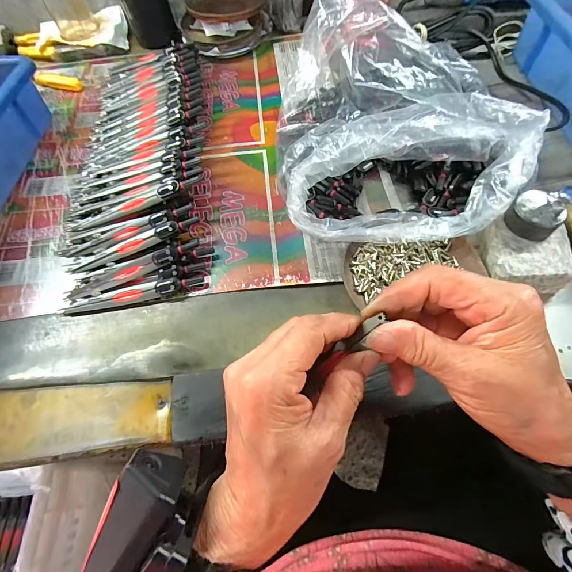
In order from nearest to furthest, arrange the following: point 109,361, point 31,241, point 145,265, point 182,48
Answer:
point 109,361 → point 145,265 → point 31,241 → point 182,48

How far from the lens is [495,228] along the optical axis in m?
0.30

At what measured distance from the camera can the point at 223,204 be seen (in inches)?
14.19

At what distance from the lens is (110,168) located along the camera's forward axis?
35.8 cm

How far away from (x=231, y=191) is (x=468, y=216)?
0.754 ft

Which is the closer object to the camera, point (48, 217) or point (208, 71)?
point (48, 217)

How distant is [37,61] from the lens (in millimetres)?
481

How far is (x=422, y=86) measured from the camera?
358 mm

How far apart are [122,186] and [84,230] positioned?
57 millimetres

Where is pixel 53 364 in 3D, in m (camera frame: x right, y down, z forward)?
(-0.193, 0.064, 0.284)

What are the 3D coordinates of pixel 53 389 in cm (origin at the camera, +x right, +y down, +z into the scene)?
(-18.9, 8.3, 27.8)

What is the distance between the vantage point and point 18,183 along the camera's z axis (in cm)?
38.3

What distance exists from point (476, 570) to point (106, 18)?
31.60 inches

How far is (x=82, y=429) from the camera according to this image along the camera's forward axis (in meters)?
0.26

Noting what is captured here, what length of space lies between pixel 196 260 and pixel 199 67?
0.32 meters

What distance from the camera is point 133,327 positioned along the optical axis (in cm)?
30.0

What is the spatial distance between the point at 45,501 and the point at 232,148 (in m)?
0.42

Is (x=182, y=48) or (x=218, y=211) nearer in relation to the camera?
(x=218, y=211)

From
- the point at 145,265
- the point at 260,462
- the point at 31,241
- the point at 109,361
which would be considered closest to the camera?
the point at 260,462

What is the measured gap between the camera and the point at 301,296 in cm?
30.8

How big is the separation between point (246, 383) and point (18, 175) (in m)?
0.40

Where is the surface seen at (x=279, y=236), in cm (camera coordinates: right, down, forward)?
(-0.7, -5.0, 34.0)
